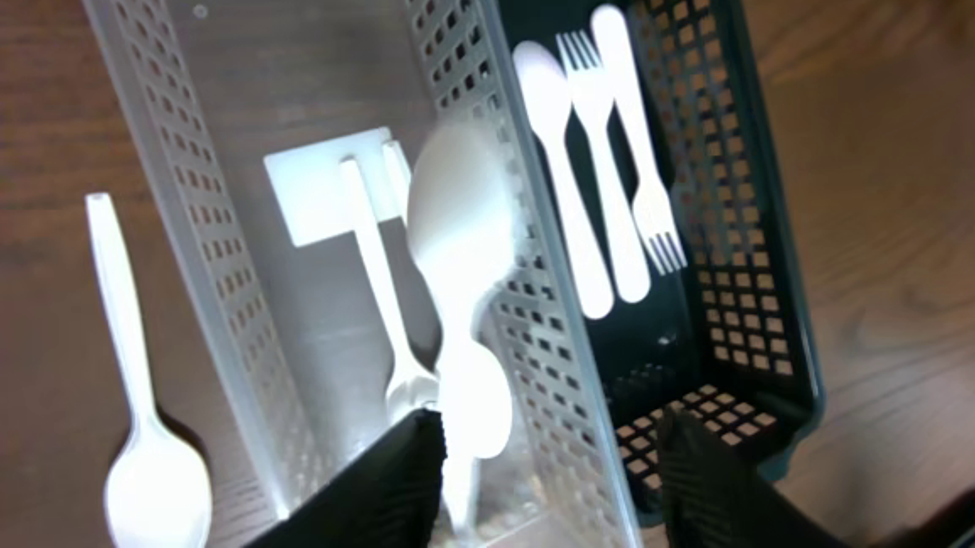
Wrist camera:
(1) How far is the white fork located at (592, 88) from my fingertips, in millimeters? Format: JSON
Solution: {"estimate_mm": 249}
